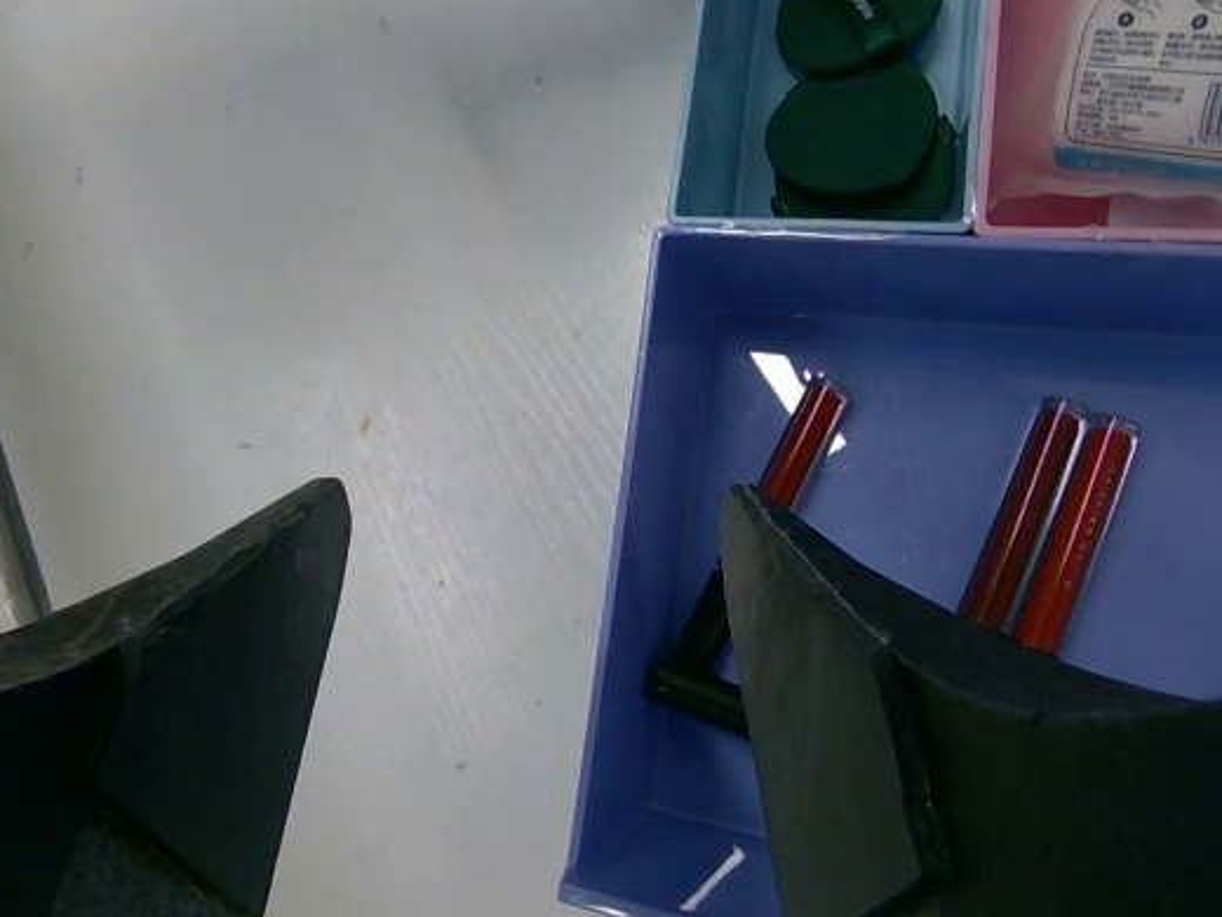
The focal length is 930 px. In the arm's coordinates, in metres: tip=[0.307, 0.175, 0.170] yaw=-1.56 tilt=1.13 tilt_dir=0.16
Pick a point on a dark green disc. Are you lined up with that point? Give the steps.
Dark green disc: at (861, 3)
Spot straight below the gripper: (682, 551)
Offset right in the picture ≈ 0.061 m
Offset up in the picture ≈ 0.168 m
Picture right, in the arm's axes = (cos(yaw), sin(yaw)) = (cos(-1.56), sin(-1.56)) = (0.011, -1.000)
Picture up, in the arm's axes = (-sin(yaw), cos(yaw)) = (1.000, 0.011)
Move = offset right × picture right + offset up × picture up = 0.061 × (0.011, -1.000) + 0.168 × (1.000, 0.011) = (0.169, -0.059) m
New position = tip + move = (0.307, 0.175) + (0.169, -0.059) = (0.476, 0.116) m
Distance to move = √(0.169² + (-0.059)²) = 0.179 m
Lined up (within 0.02 m)? 0.179 ≥ 0.02, so no
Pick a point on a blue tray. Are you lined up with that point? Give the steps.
Blue tray: at (945, 332)
Spot straight below the gripper: (682, 551)
Offset right in the picture ≈ 0.078 m
Offset up in the picture ≈ 0.065 m
Picture right, in the arm's axes = (cos(yaw), sin(yaw)) = (cos(-1.56), sin(-1.56)) = (0.011, -1.000)
Picture up, in the arm's axes = (-sin(yaw), cos(yaw)) = (1.000, 0.011)
Move = offset right × picture right + offset up × picture up = 0.078 × (0.011, -1.000) + 0.065 × (1.000, 0.011) = (0.066, -0.077) m
New position = tip + move = (0.307, 0.175) + (0.066, -0.077) = (0.373, 0.098) m
Distance to move = √(0.066² + (-0.077)²) = 0.101 m
Lined up (within 0.02 m)? 0.101 ≥ 0.02, so no
